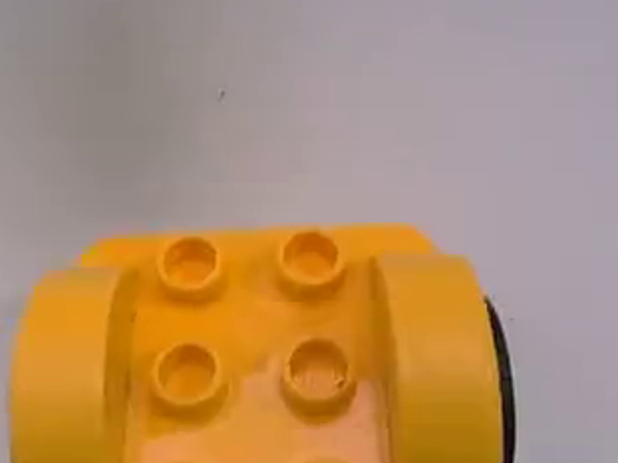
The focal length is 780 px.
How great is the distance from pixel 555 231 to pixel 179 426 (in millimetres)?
78

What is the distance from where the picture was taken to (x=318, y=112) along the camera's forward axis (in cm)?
15.4

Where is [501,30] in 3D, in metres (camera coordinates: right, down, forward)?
(0.040, -0.042, 0.167)

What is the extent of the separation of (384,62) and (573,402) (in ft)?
0.25

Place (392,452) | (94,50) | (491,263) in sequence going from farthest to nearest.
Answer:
(94,50)
(491,263)
(392,452)

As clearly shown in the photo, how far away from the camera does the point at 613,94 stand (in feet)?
0.52

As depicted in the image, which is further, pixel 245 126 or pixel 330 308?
pixel 245 126

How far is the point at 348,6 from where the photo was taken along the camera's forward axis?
0.17 meters

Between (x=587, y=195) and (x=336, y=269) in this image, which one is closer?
(x=336, y=269)

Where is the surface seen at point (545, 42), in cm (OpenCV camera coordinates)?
(4.8, -3.9, 16.6)

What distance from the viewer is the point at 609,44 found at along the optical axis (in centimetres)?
16.6

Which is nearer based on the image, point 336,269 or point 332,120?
point 336,269

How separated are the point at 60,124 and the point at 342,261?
7.6 cm

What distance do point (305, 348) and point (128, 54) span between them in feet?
0.30

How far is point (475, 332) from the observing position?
0.09 meters

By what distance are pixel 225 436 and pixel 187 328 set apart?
15mm

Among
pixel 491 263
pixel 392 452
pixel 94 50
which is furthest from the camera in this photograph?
pixel 94 50

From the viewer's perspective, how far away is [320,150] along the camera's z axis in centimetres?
14.8

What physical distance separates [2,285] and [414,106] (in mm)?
84

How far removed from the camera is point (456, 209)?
0.463 feet

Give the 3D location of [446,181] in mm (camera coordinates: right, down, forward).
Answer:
(25, -9, 145)

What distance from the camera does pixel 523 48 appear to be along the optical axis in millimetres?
165

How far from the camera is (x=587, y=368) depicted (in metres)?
0.12
